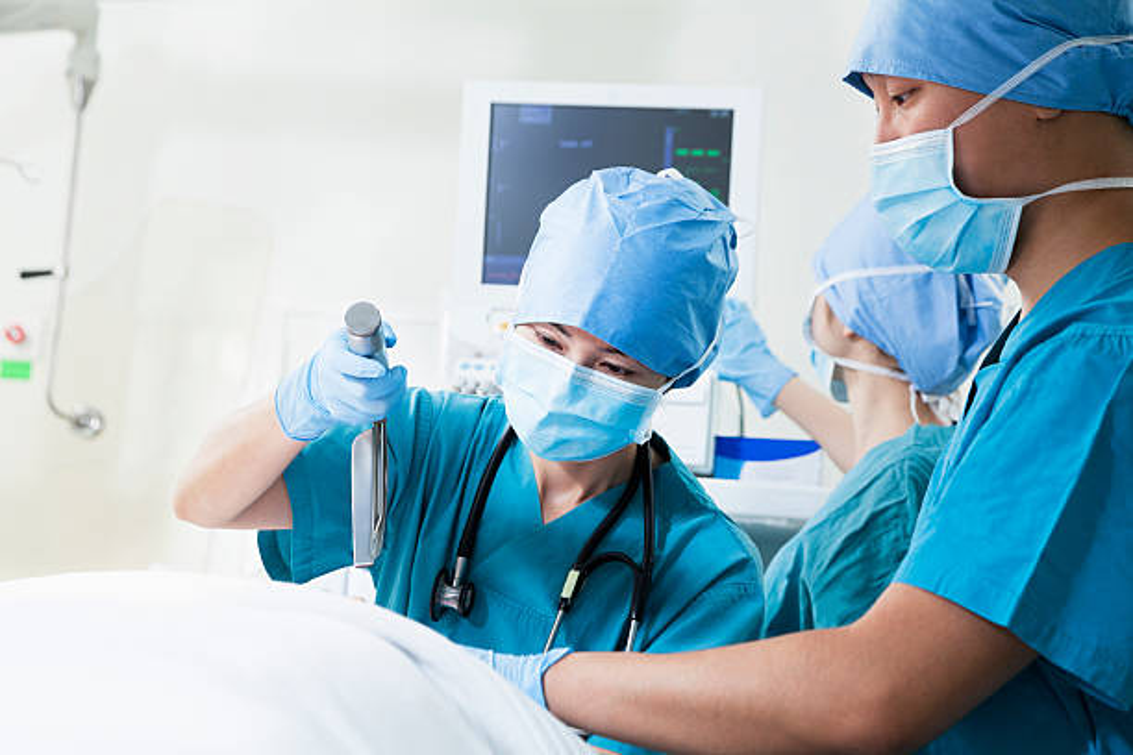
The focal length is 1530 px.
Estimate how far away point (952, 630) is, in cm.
122.7
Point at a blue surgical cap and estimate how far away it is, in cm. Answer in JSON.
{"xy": [634, 267], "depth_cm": 155.1}
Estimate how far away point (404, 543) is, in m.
1.609
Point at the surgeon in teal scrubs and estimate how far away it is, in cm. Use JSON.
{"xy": [889, 406], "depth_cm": 200.4}
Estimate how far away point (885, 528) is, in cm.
177.2
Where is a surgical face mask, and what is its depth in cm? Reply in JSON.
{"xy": [571, 404], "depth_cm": 155.1}
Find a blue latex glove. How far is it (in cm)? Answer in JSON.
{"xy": [337, 389], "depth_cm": 147.4}
